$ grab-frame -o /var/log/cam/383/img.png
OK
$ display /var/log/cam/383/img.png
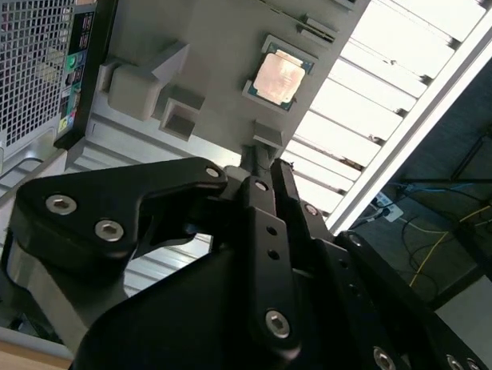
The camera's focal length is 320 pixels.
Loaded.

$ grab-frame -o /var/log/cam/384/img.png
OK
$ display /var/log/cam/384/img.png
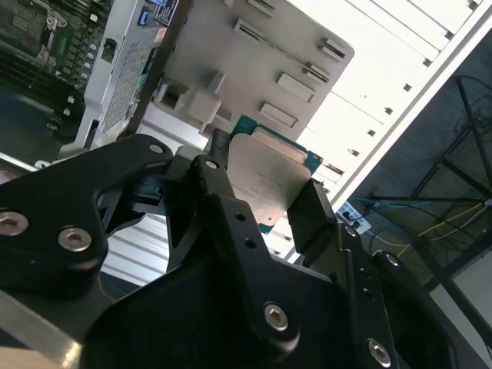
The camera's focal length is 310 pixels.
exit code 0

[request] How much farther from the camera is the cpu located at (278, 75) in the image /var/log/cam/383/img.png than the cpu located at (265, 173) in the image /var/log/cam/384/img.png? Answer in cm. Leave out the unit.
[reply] 17.1
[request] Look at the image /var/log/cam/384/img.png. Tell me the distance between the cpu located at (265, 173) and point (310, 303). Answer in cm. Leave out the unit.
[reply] 7.4
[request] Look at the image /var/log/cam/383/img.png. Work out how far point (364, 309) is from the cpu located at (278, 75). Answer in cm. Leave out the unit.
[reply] 27.5
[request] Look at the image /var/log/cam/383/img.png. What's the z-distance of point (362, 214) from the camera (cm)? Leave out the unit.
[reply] 142.7
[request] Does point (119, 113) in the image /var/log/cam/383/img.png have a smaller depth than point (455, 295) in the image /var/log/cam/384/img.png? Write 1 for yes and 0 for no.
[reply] 1
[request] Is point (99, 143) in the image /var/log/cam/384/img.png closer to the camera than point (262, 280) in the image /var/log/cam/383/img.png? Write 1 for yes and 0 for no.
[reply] 0
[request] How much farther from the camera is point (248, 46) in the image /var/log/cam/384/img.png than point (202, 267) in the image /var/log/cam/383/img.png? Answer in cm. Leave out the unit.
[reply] 32.8
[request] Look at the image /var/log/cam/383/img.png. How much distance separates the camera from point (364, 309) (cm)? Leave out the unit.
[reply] 7.7
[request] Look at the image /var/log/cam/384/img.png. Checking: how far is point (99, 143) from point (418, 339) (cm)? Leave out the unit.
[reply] 34.3
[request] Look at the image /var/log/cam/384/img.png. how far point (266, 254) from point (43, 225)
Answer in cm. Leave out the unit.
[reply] 5.0
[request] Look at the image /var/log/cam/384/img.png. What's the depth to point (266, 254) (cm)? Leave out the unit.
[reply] 7.7
